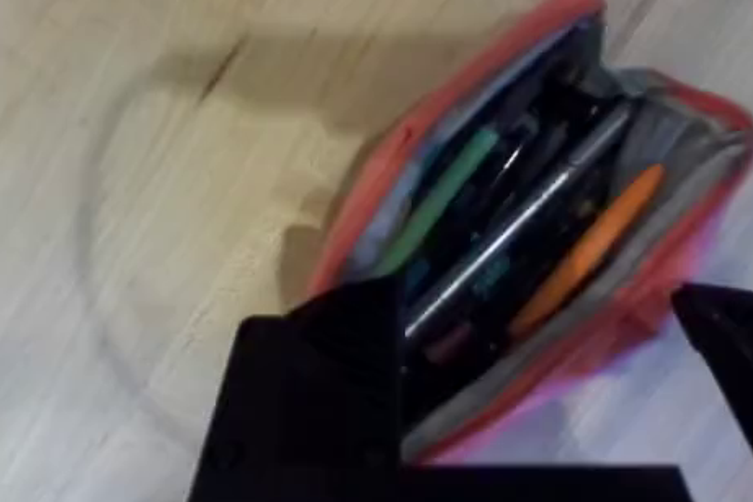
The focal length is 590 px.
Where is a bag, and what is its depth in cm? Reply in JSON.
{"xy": [693, 133], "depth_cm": 20.4}
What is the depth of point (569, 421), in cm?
28.8
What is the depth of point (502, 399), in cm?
20.2
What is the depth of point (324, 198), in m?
0.262
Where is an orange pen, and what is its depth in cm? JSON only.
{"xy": [583, 257], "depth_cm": 21.8}
